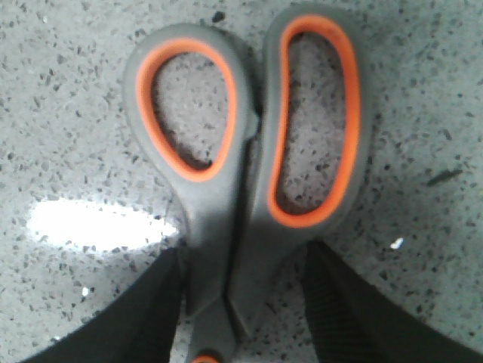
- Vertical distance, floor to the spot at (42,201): 0 centimeters.
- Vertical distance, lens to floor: 13 centimeters.
